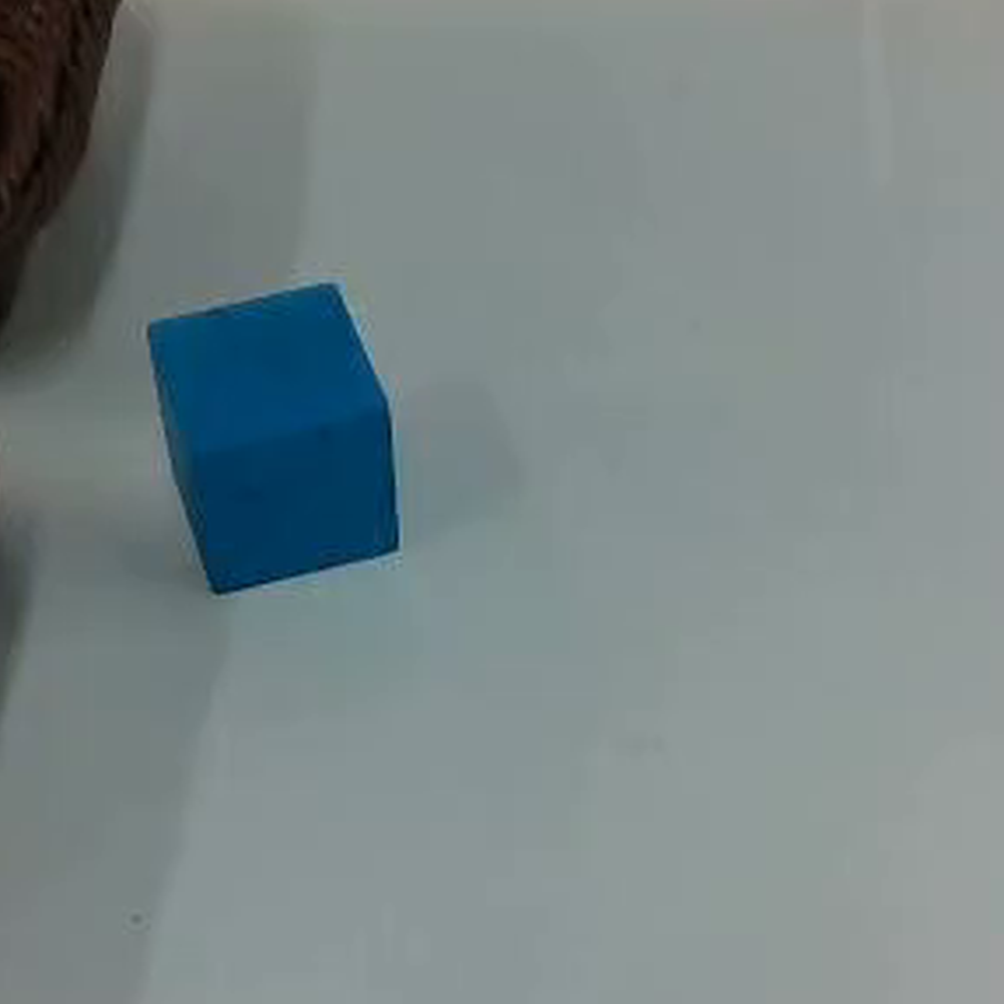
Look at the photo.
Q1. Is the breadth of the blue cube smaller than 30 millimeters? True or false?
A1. False.

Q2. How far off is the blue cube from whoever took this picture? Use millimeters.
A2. 491 millimeters.

